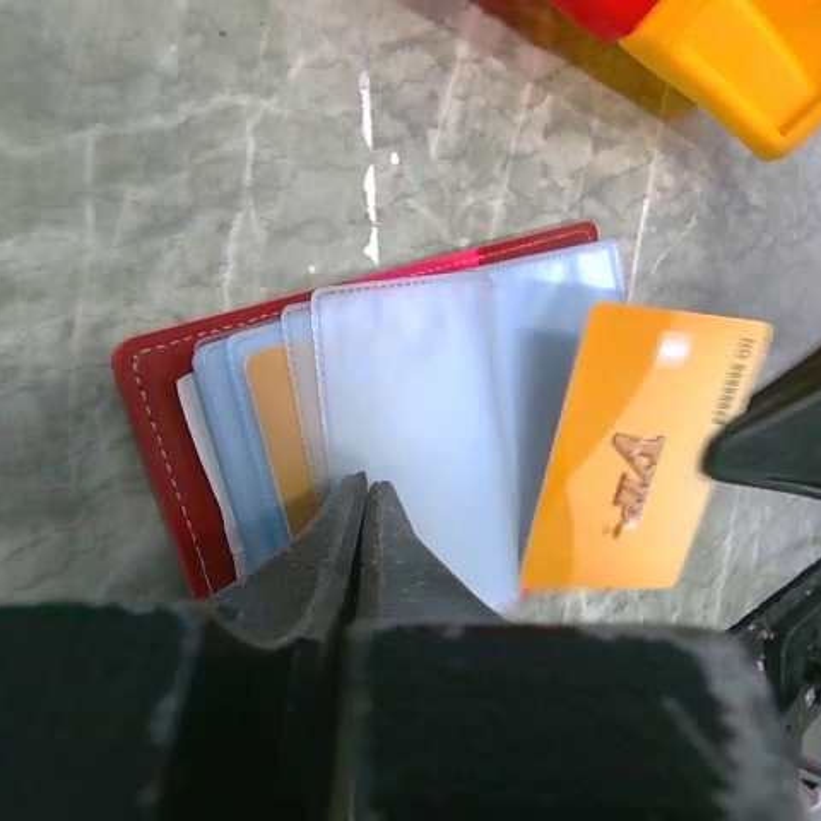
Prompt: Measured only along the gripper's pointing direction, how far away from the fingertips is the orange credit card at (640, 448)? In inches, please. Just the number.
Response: 1.1

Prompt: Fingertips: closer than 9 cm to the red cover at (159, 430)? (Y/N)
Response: Y.

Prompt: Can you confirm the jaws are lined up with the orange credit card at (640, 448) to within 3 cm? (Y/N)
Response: N.

